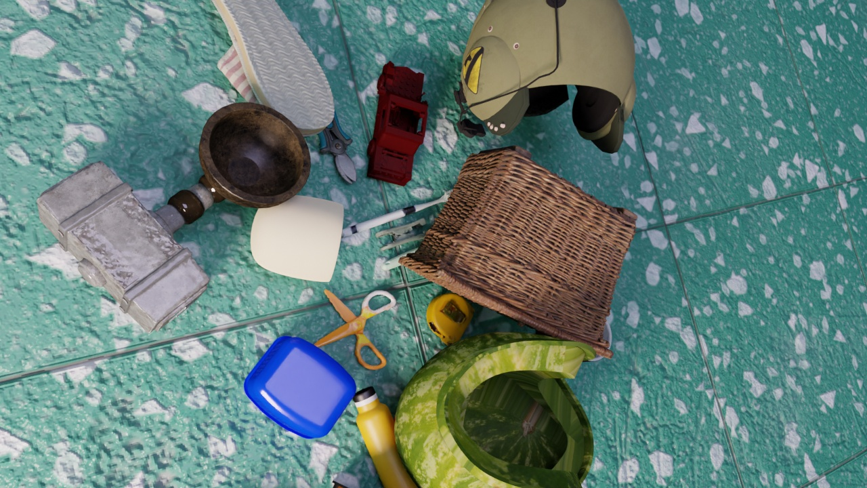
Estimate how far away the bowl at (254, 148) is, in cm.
69.9
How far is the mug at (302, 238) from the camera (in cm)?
75.2
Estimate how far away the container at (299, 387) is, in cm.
73.1
